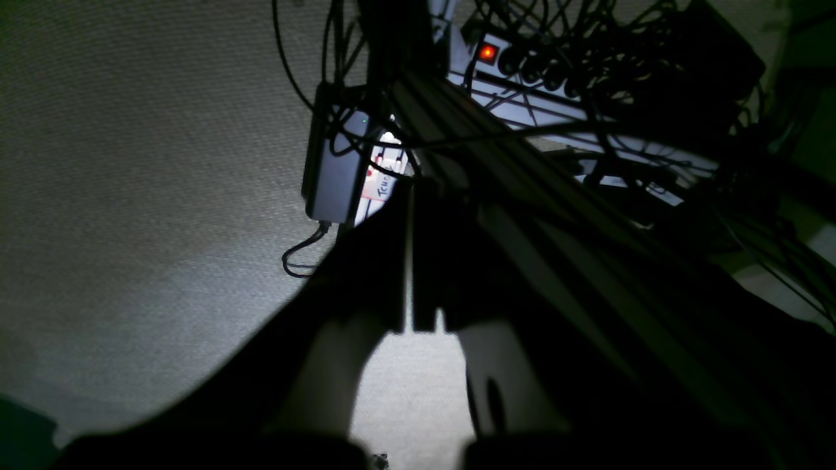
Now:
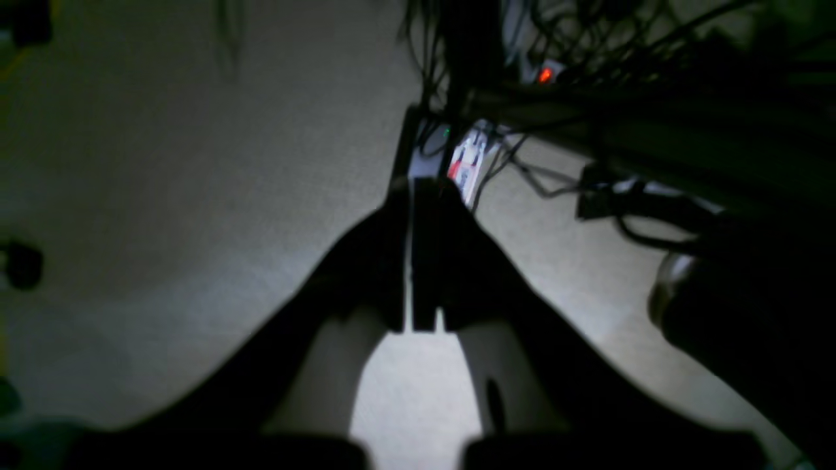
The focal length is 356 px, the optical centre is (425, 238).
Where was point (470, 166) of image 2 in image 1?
[394, 163]
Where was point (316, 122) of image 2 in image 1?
[201, 102]
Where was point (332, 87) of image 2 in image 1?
[217, 59]
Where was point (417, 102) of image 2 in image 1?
[329, 80]
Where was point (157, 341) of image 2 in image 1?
[54, 338]
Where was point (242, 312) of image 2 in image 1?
[147, 309]
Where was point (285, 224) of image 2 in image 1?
[181, 219]
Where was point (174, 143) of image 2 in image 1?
[19, 126]
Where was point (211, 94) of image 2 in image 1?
[54, 65]
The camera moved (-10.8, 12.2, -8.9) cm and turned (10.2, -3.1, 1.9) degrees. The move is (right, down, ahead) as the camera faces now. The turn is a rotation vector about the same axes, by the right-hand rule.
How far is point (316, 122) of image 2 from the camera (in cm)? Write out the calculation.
Same point in image 1: (201, 102)
Lens distortion: small
Corrected for the turn = (201, 102) rotated by (-10.2, 3.1, -1.9) degrees = (234, 180)
Disparity in x = 234 - 316 = -82 px
Pixels from centre = 234 - 425 = -191 px
Depth = (focal length * move right - pixels from centre * move ahead) / disparity = (356 * (-10.8) - (-191) * (-8.9)) / (-82) = (-3844.8 - 1699.9) / (-82) = -5544.7 / (-82) = 67.6 cm
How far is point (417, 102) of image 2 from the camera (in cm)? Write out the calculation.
Same point in image 1: (329, 80)
Lens distortion: small
Corrected for the turn = (329, 80) rotated by (-10.2, 3.1, -1.9) degrees = (351, 155)
Disparity in x = 351 - 417 = -66 px
Pixels from centre = 351 - 425 = -74 px
Depth = (focal length * move right - pixels from centre * move ahead) / disparity = (356 * (-10.8) - (-74) * (-8.9)) / (-66) = (-3844.8 - 658.6) / (-66) = -4503.4 / (-66) = 68.2 cm
